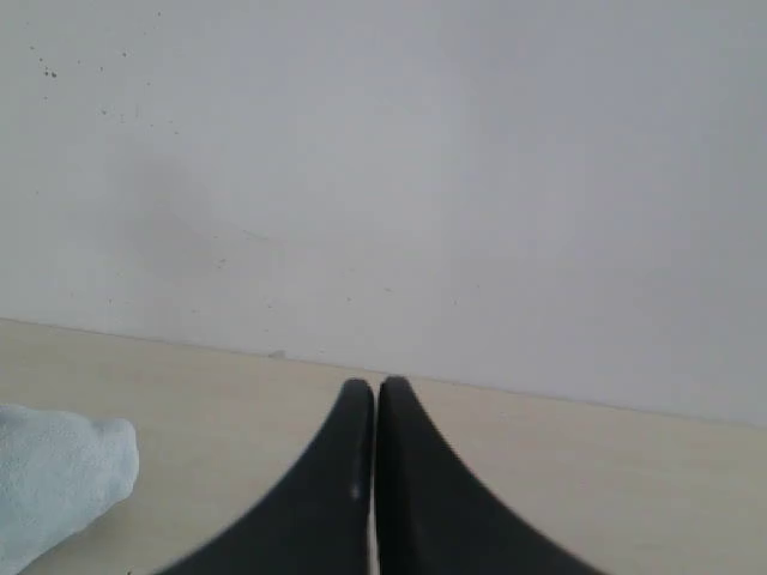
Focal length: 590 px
For a straight-on approach to the towel @ (53, 473), shift the end effector 201 millimetres to the left and 180 millimetres down.
The fingertips would draw level with the towel @ (53, 473) after a forward move of 202 millimetres.
